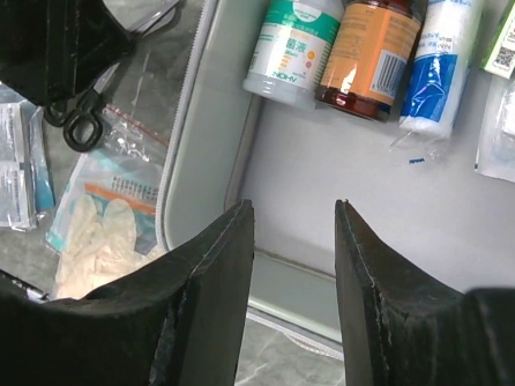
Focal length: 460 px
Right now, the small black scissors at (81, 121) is 27.2 centimetres from the gripper tips.
